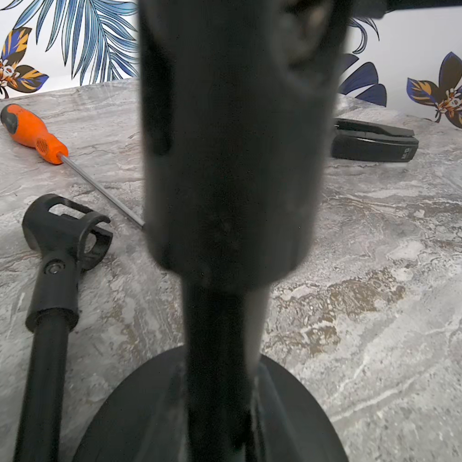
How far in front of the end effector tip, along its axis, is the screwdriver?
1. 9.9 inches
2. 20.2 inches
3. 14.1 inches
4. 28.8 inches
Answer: 1. 9.9 inches
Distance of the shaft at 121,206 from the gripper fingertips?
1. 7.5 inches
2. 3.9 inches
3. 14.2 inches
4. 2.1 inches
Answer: 1. 7.5 inches
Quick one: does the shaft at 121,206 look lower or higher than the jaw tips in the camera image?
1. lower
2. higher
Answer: 2. higher
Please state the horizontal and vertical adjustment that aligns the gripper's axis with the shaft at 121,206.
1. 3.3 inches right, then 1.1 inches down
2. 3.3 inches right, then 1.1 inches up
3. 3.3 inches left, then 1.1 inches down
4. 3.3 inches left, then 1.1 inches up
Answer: 3. 3.3 inches left, then 1.1 inches down
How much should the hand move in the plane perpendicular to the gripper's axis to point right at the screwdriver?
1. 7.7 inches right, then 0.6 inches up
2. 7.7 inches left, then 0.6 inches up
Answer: 2. 7.7 inches left, then 0.6 inches up
